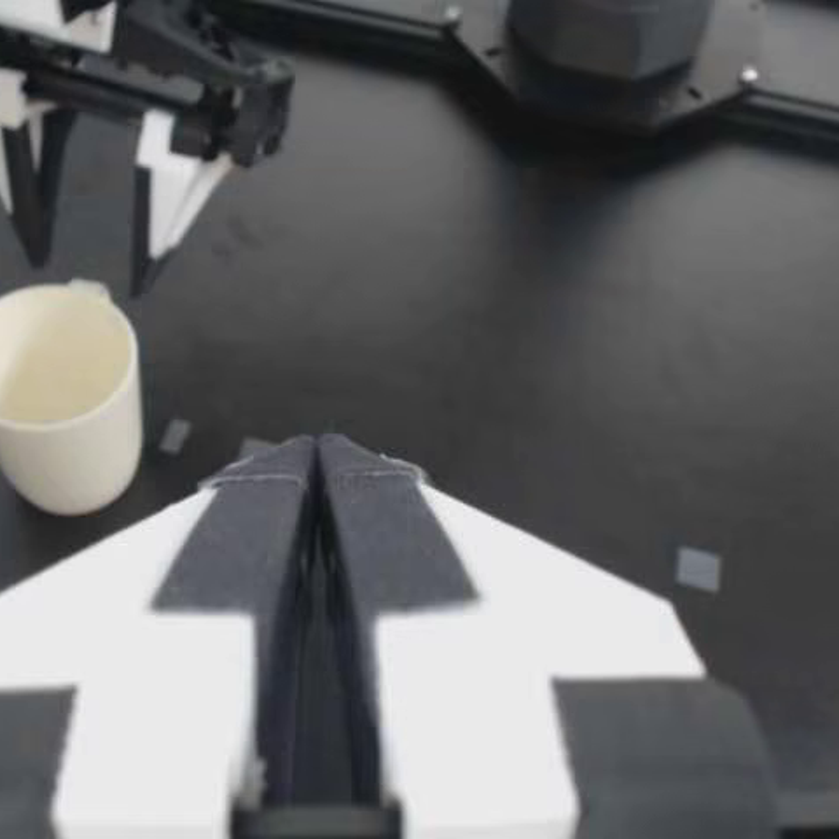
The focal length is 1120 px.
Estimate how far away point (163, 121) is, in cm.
39.4
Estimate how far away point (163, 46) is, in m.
0.370
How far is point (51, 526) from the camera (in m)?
0.503
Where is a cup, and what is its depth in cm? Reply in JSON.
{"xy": [48, 357], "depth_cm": 50.6}
